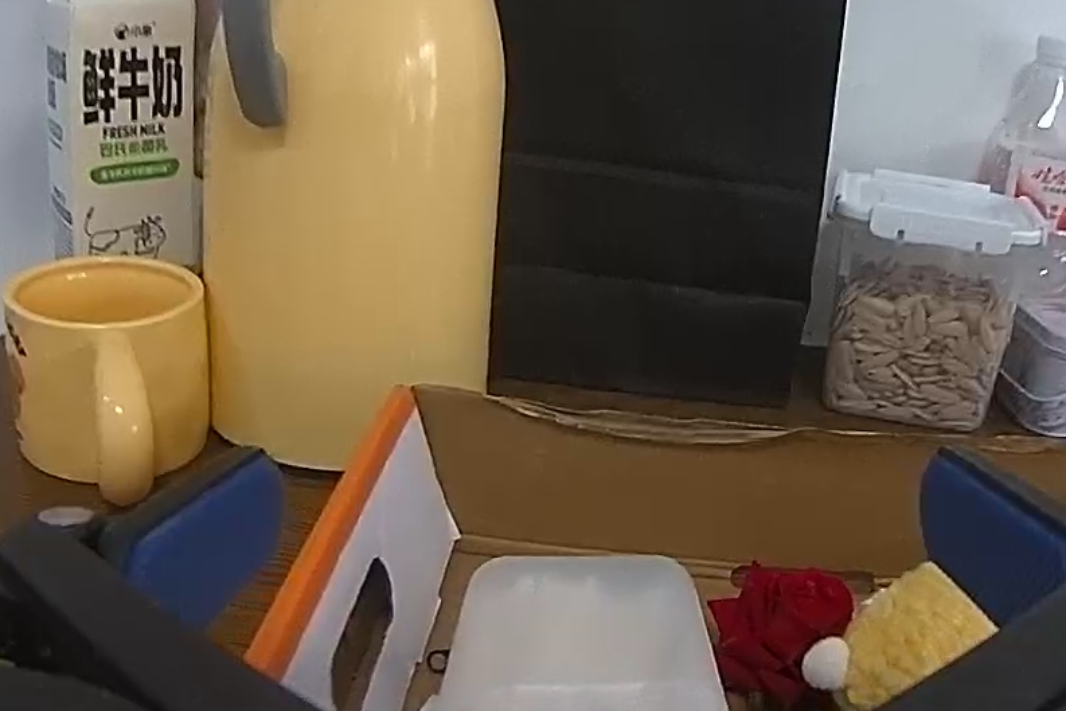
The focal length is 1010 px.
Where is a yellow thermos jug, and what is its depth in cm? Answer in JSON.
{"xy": [359, 58], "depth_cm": 39.3}
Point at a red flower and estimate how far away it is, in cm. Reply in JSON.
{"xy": [779, 616], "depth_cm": 30.7}
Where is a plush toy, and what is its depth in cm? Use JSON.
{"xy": [920, 622], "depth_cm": 24.7}
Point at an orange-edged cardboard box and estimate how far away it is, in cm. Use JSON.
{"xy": [457, 483], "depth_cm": 37.4}
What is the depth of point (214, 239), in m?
0.424
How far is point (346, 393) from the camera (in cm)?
42.0
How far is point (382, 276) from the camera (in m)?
0.416
